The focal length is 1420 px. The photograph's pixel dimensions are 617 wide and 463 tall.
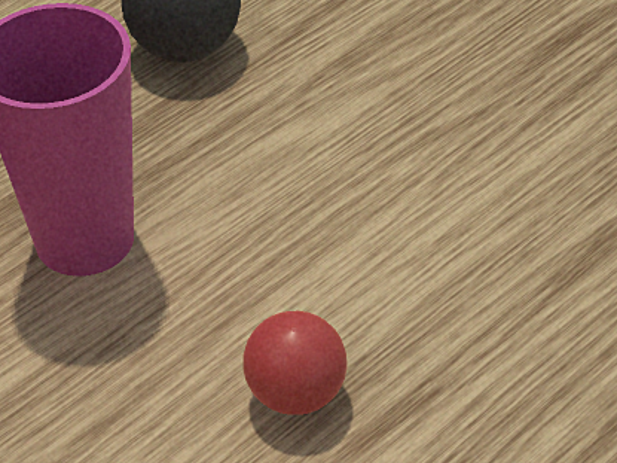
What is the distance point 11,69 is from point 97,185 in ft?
0.209

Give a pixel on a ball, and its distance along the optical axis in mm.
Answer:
(180, 0), 703 mm

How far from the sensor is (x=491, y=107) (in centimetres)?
72.0

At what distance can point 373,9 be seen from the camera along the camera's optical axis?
77.5 centimetres

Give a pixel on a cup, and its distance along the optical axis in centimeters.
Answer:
[67,139], 57.4 centimeters

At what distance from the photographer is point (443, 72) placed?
73.9 cm

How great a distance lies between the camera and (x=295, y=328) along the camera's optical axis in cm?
56.9

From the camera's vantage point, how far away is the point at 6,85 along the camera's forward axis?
61.0 centimetres

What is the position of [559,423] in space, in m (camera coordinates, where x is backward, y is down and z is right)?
(-0.589, 0.079, 0.102)

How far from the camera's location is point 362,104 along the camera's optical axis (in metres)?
0.723

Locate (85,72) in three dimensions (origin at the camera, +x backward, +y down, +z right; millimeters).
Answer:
(-622, -70, -98)

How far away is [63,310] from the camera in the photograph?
63.2 cm

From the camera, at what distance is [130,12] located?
0.716m
